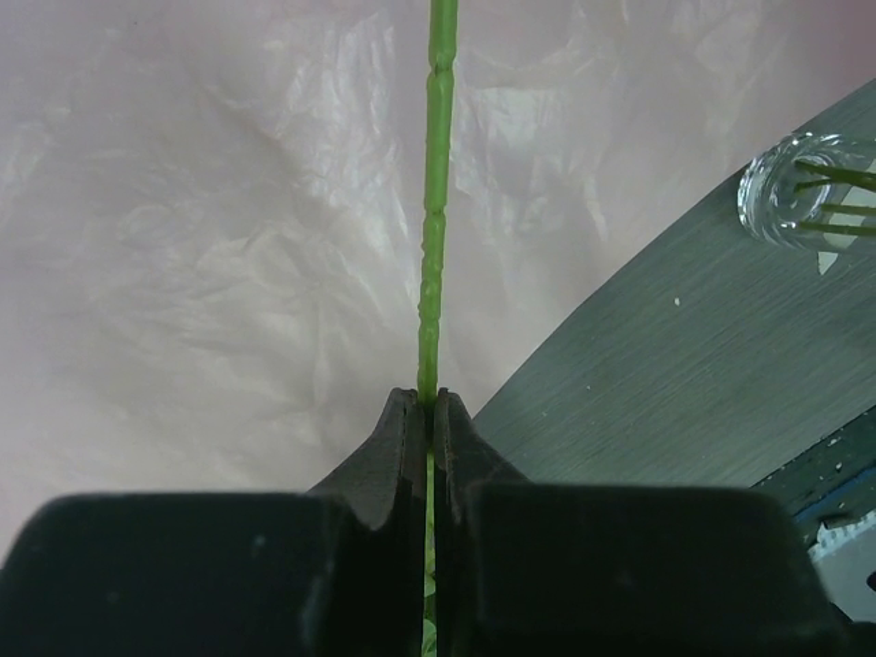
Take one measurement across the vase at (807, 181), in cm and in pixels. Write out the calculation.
Real size ~ 7.0 cm
Opposite edges: (805, 248), (810, 133)
Size in pixels = sqrt((810 - 805)**2 + (248 - 133)**2) = 115 px
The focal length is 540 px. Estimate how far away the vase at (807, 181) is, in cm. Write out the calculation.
Distance from the camera = focal length * real size / size in pixels = 540 * 7.0 / 115 = 32.9 cm
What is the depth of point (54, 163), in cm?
24.8
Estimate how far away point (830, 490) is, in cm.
45.5
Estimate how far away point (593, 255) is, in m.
0.31
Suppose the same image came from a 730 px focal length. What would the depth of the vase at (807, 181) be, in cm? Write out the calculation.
Distance from the camera = focal length * real size / size in pixels = 730 * 7.0 / 115 = 44.4 cm
